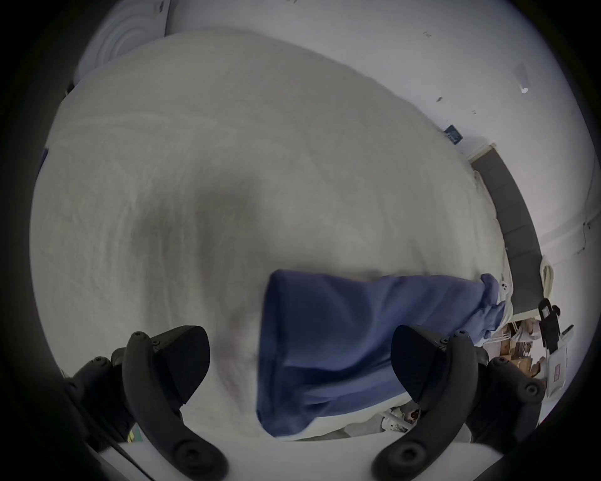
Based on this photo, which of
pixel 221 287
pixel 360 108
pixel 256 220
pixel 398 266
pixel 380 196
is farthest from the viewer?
pixel 360 108

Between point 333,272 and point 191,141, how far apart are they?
18.4cm

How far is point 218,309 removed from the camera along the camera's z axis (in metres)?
0.107

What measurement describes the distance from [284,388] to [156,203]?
174 millimetres

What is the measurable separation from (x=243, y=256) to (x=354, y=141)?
8.95 inches

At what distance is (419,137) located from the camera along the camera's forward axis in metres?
0.417

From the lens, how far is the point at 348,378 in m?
0.125

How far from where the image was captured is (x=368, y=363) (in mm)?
135

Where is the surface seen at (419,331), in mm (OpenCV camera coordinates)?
(58, 44, 68)

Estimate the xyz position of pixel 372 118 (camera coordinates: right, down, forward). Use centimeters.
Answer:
(15.1, -26.1, 29.9)

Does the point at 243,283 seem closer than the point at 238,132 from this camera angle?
Yes

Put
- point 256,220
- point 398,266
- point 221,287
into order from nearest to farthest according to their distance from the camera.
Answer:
1. point 221,287
2. point 256,220
3. point 398,266

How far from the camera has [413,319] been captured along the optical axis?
0.555 ft

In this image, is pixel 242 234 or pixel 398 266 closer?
pixel 242 234

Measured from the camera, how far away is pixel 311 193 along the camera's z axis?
166 mm

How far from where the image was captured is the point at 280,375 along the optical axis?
105 mm

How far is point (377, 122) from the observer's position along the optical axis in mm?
301

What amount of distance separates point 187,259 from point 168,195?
57mm

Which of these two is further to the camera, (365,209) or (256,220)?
(365,209)

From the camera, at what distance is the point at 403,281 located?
17.5 centimetres

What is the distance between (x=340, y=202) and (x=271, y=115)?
0.457 ft

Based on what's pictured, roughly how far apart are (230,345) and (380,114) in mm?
515

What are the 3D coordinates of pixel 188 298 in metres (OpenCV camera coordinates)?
(-0.076, 0.039, 0.101)
